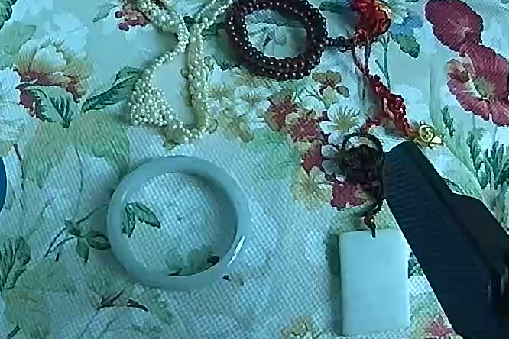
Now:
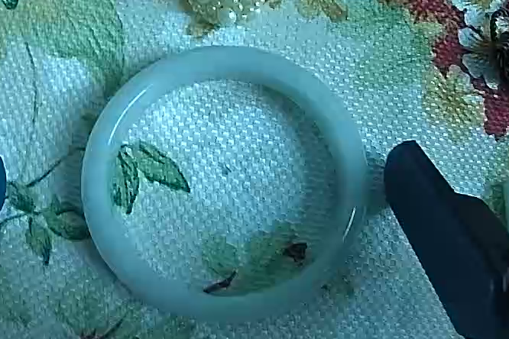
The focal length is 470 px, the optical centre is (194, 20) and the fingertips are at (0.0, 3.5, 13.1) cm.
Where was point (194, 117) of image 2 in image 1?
[165, 191]
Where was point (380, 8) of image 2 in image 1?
[273, 134]
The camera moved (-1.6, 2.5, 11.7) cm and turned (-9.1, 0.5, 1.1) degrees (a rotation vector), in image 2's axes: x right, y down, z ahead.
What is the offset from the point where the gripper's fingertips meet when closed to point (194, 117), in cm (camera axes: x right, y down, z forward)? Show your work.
Match in image 1: (165, 191)
Lens distortion: too large to triangulate
Depth ≈ 12.1 cm
Right of the camera = (x - centre x) * depth / focal length = (194 - 194) * 12.1 / 470 = 0.0 cm
Down from the camera = (y - centre y) * depth / focal length = (117 - 20) * 12.1 / 470 = 2.5 cm
Offset = (right, down, depth) - fingertips = (0.0, 2.5, 12.1) - (0.0, 3.5, 13.1) = (0.0, -1.0, -1.0) cm
Would closing now pinch that exact spot? maybe
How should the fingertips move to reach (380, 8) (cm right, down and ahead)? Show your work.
Match in image 1: (273, 134)
Lens distortion: significant, but it mostly cancels in the depth
With the camera's turn undone = (273, 134) rotated by (9.1, -0.5, -1.1) degrees = (268, 56)
Disparity in x = 268 - 380 = -112 px
Pixels from centre = 268 - 194 = 74 px
Depth = (focal length * move right - pixels from centre * move ahead) / disparity = (470 * (-1.6) - 74 * 11.7) / (-112) = (-752 - 865.8) / (-112) = -1617.8 / (-112) = 14.4 cm
Right of the camera ≈ 6.1 cm
Down from the camera ≈ -0.4 cm
Offset = (right, down, depth) - fingertips = (6.1, -0.4, 14.4) - (0.0, 3.5, 13.1) = (6.1, -3.9, 1.3) cm
Would closing now pinch that exact spot? no
